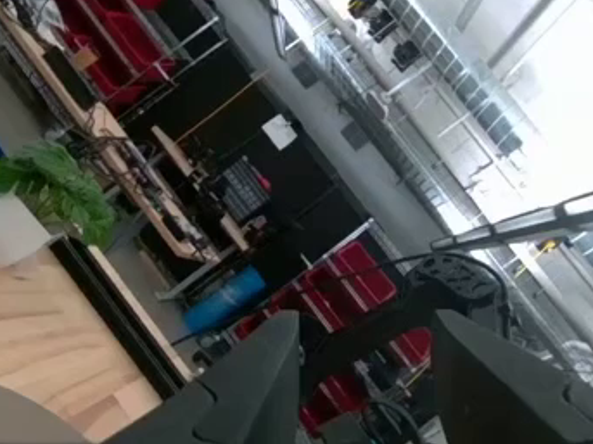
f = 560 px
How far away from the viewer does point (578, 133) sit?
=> 136.7 in
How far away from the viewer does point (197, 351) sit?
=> 157.6 in
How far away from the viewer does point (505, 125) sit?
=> 156.5 in
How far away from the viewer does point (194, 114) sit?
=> 186.2 in
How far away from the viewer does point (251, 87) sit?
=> 189.7 in
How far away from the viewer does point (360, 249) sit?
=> 175.9 in
